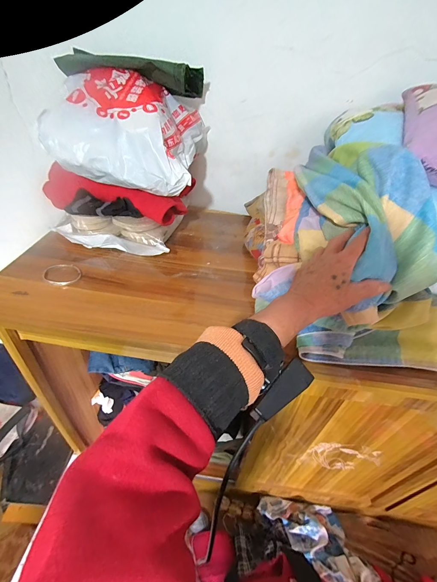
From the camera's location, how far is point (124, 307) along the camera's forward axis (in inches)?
19.61

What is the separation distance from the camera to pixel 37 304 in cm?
48.1

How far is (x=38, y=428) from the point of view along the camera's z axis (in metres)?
1.29

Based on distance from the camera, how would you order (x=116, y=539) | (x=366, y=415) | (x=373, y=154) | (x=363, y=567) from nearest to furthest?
1. (x=116, y=539)
2. (x=373, y=154)
3. (x=366, y=415)
4. (x=363, y=567)

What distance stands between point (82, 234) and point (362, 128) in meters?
0.60

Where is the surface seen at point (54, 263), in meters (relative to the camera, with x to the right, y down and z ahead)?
(-0.354, -0.060, 0.581)

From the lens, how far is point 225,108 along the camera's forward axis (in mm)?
695

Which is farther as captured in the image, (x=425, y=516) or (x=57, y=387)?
(x=425, y=516)

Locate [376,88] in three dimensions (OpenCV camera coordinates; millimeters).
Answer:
(369, -473, 629)

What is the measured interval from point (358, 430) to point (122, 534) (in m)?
0.71

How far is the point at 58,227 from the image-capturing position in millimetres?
606

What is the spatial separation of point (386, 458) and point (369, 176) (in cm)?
84.2

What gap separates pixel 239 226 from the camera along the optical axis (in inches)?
31.35

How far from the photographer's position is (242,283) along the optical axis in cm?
57.2

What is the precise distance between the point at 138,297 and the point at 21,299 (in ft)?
0.67

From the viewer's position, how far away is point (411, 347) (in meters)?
0.45

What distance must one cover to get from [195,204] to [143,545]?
2.682ft

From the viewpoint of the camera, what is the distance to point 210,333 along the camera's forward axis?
0.27m

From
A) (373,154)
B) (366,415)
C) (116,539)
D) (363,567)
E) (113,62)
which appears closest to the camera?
(116,539)

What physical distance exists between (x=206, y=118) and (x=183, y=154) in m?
0.19

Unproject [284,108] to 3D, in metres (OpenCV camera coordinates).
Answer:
(0.171, -0.470, 0.694)

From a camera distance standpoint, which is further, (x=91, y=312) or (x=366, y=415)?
(x=366, y=415)

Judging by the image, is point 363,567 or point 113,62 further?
point 363,567
